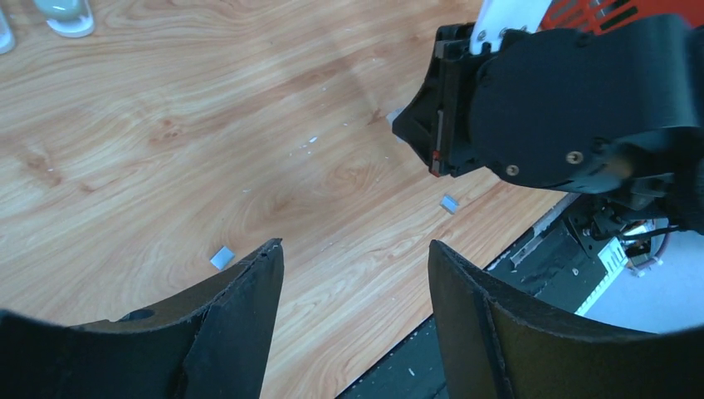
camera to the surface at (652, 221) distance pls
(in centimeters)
Approx. 50.0 centimeters.
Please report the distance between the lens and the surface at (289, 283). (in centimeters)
Approx. 31.8 centimeters.
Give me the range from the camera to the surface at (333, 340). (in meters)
Approx. 0.326 meters.
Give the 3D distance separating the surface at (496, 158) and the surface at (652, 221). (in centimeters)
Approx. 50.7 centimeters.
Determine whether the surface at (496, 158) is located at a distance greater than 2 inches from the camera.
Yes.
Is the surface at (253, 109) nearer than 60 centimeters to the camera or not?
Yes.
